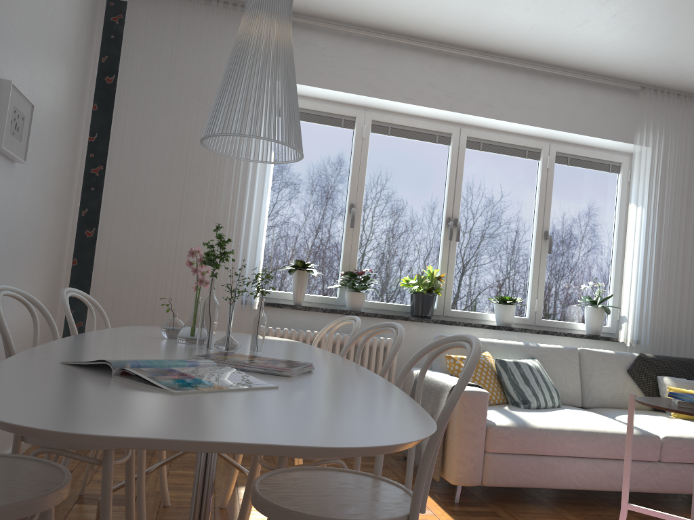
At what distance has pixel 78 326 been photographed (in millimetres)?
3770

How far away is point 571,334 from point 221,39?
3237 mm

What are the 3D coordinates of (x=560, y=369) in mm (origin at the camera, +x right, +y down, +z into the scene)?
(1434, 666, 4042)

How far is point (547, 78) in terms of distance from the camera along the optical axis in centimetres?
454

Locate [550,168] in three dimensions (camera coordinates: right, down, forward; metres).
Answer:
(1.61, -0.81, 4.76)

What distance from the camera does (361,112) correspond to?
4445mm

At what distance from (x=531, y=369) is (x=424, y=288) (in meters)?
0.91

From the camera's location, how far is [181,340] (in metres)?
2.09

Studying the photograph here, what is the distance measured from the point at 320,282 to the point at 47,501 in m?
3.20

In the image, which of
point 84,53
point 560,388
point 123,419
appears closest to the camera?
point 123,419

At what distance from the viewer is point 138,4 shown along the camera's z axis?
151 inches

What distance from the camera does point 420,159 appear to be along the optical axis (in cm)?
457

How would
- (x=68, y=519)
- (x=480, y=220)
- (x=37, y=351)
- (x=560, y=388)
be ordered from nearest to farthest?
(x=37, y=351)
(x=68, y=519)
(x=560, y=388)
(x=480, y=220)

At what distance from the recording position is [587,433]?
324 centimetres

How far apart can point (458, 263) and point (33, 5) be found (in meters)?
3.17

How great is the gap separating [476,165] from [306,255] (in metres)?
1.51

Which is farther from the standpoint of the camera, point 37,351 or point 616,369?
point 616,369

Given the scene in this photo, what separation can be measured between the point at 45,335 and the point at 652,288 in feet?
13.9

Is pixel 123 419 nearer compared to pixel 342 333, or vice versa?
pixel 123 419

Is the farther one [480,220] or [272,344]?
[480,220]

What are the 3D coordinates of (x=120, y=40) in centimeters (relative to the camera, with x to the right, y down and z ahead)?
(-147, -150, 390)

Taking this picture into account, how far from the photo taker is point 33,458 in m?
1.46

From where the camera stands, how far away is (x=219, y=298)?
12.8 ft
